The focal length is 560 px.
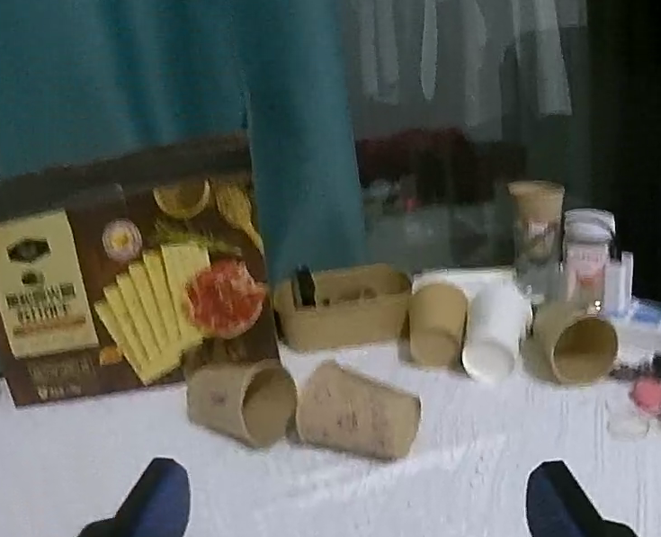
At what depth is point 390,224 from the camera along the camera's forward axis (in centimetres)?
118.5

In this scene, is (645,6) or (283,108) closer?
(283,108)

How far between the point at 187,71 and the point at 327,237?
274mm

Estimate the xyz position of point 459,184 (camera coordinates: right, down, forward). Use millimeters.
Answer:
(304, -202, 1284)

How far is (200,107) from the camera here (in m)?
0.649

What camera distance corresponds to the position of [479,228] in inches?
48.19

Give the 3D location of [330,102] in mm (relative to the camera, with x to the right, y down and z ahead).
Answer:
(-1, -191, 613)

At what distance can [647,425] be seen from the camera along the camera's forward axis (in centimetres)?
40.9

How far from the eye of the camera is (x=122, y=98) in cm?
61.9

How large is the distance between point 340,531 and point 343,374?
0.130 m

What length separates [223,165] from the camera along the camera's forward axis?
0.544 metres

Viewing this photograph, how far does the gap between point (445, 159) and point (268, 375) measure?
91.5 centimetres

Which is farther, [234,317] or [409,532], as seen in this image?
[234,317]

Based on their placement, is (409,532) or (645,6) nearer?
(409,532)

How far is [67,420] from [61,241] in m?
0.192

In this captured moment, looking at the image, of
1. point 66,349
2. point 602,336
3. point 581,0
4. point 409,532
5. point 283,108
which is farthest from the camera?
point 581,0

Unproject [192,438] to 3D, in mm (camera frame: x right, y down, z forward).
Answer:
(-131, 157, 489)

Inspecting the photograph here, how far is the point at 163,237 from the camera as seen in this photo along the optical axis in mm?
548

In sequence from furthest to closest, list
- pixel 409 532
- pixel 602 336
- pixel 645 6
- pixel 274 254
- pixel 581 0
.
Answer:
1. pixel 581 0
2. pixel 645 6
3. pixel 274 254
4. pixel 602 336
5. pixel 409 532

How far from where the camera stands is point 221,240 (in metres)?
0.561

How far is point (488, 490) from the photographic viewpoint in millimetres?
375

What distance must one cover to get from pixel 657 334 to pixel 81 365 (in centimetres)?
63.0

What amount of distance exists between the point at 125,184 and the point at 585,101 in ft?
3.655
